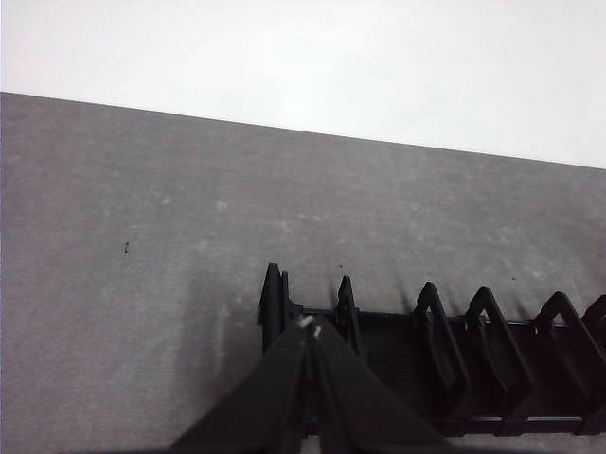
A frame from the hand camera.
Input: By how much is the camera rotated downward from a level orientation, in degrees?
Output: 42°
